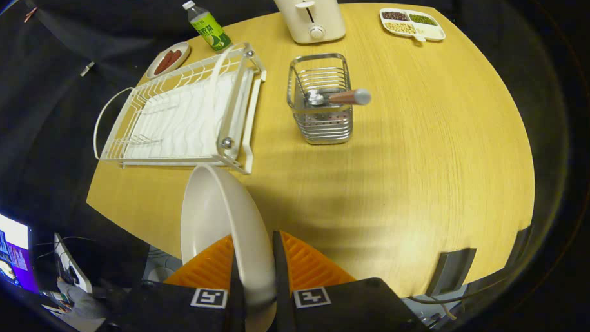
So which is further, the tabletop @ (423, 156) or the basket @ (318, 99)? Answer in a sentence.
The basket is more distant.
So which is further, the spot at (407, 58) or the spot at (262, 55)? Answer in a sentence.
The spot at (262, 55) is more distant.
So which is further, the spot at (82, 164) or the dish rack @ (185, 110)? Answer in a sentence.
The spot at (82, 164) is more distant.
